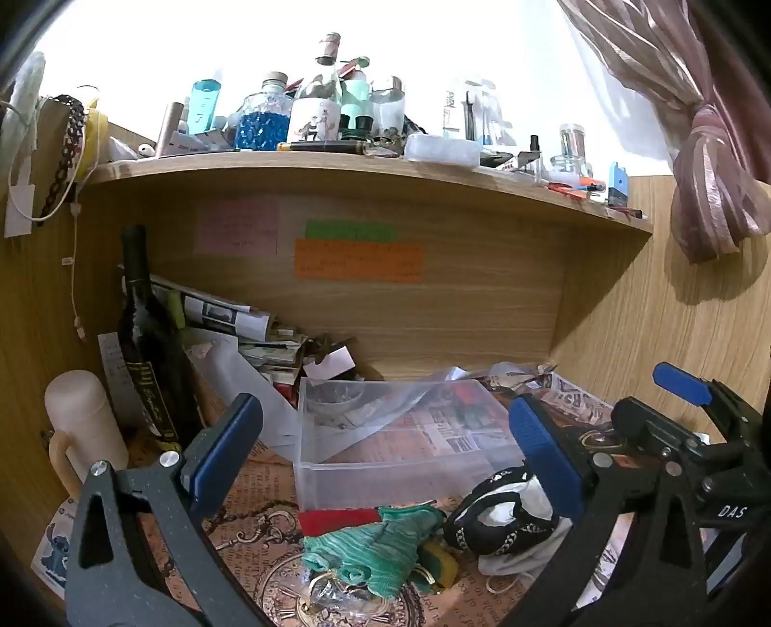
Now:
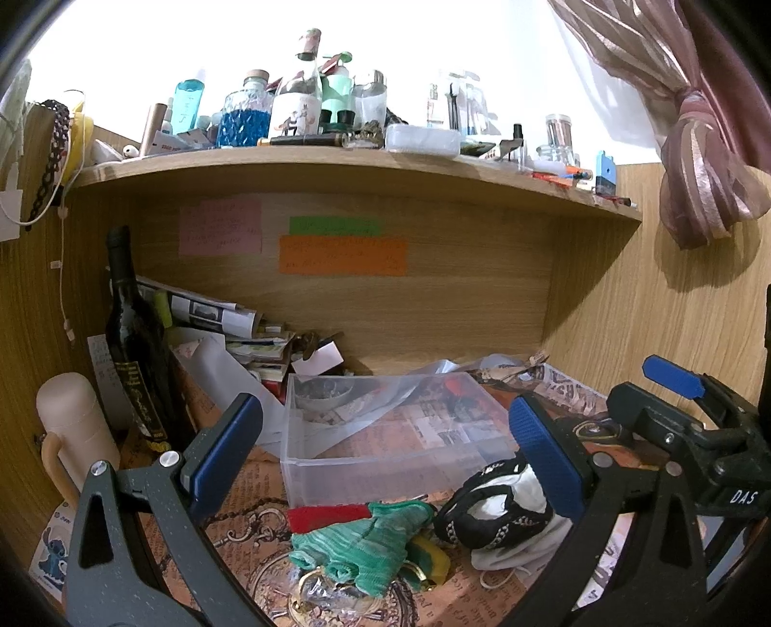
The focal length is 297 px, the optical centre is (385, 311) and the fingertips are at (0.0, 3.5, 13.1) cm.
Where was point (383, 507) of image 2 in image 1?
[393, 512]
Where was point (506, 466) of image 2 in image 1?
[514, 474]
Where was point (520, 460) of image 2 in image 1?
[528, 468]
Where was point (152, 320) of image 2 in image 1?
[165, 320]
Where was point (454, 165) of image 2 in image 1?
[473, 175]
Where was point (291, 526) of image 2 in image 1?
[303, 529]
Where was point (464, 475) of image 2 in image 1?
[473, 482]
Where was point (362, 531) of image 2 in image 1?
[373, 534]
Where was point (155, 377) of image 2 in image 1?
[168, 378]
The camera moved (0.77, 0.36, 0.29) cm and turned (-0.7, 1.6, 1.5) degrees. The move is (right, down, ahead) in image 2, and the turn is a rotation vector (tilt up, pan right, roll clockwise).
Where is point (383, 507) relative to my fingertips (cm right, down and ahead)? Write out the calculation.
Same point in image 1: (393, 512)
Lens distortion: too large to triangulate
Estimated depth ≈ 21.4 cm
Right of the camera ≈ -0.1 cm
Down from the camera ≈ 16.9 cm
Offset = (right, down, depth) − fingertips = (-0.1, 16.9, 21.4) − (0.0, 3.5, 13.1) = (-0.1, 13.4, 8.3) cm
Would the fingertips close on that exact spot? no
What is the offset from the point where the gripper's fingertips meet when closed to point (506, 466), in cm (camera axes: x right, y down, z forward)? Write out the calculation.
Same point in image 1: (514, 474)
Lens distortion: too large to triangulate
Estimated depth ≈ 24.6 cm
Right of the camera ≈ 12.0 cm
Down from the camera ≈ 15.4 cm
Offset = (right, down, depth) − fingertips = (12.0, 15.4, 24.6) − (0.0, 3.5, 13.1) = (12.0, 11.9, 11.5) cm
Would the fingertips close on that exact spot? no
